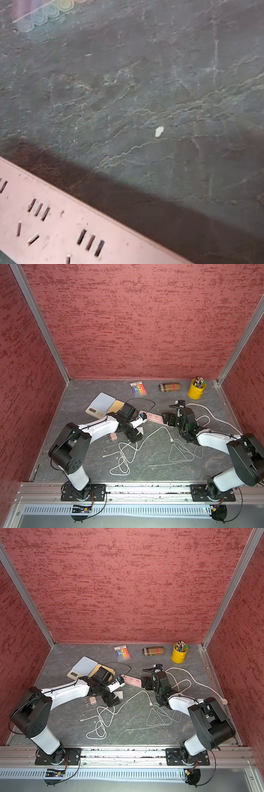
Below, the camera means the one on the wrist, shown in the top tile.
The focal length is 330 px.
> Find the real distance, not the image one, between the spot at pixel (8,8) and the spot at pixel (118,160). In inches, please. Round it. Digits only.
9
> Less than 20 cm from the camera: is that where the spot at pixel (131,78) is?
No
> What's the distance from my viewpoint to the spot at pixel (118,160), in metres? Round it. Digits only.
0.22
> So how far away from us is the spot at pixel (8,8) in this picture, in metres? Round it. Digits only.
0.36
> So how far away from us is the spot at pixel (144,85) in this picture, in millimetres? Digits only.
237
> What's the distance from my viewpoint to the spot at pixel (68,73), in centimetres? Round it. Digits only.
28
